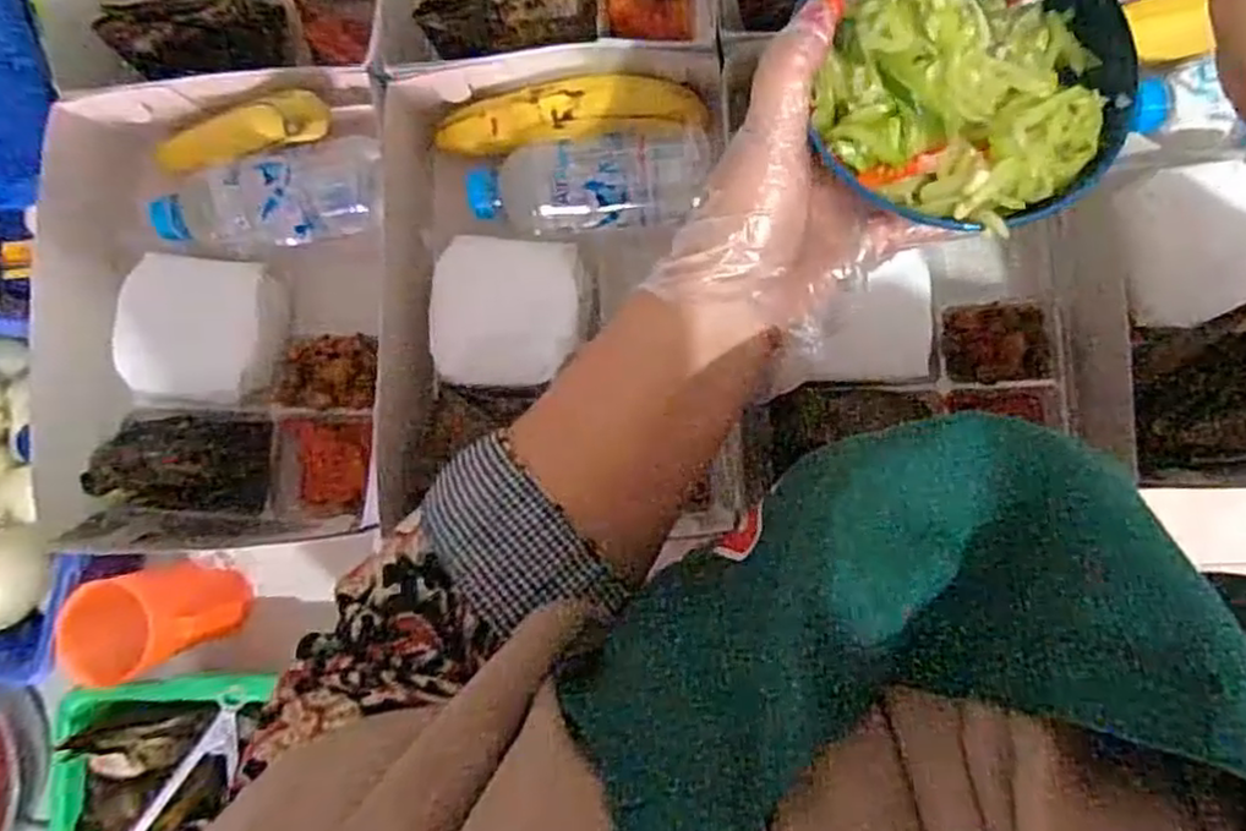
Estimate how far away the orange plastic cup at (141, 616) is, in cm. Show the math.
Endpoints: (54, 650), (252, 588)
Real size ≈ 18.1 cm
Size in pixels = √((252 − 54)² + (650 − 588)²) = 207 px
Focal length ≈ 820 px
Distance from the camera = focal length × real size / size in pixels = 820 × 18.1 / 207 = 71.7 cm
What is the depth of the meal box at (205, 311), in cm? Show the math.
Endpoints: (205, 77), (205, 550)
Real size ≈ 29.8 cm
Size in pixels = 550 − 77 = 473 px
Distance from the camera = focal length × real size / size in pixels = 820 × 29.8 / 473 = 51.7 cm
